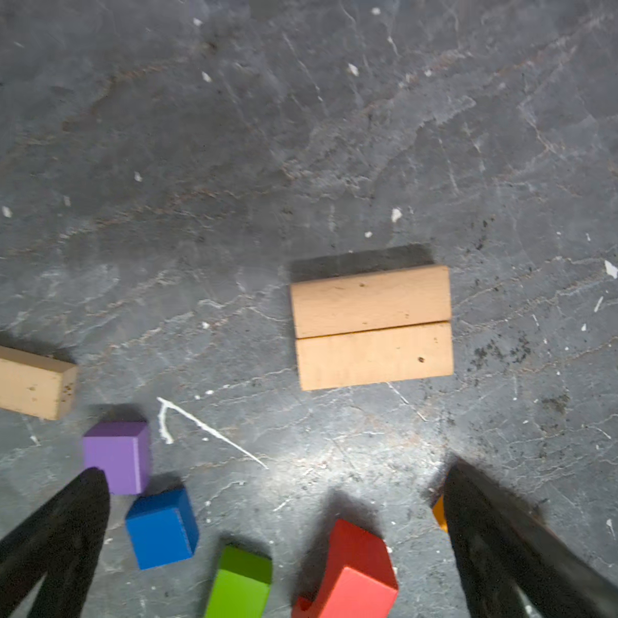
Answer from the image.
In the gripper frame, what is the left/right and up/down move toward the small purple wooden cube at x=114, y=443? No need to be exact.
left by 8 cm and down by 6 cm
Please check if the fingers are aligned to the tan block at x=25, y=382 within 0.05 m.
no
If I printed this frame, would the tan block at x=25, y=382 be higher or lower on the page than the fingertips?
higher
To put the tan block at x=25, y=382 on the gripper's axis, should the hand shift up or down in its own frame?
down
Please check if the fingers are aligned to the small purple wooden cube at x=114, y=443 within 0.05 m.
no
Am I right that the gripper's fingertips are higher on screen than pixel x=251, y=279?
no
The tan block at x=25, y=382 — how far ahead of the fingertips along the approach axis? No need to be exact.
around 8 cm
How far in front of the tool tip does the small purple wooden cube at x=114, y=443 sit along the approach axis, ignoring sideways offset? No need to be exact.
around 7 cm
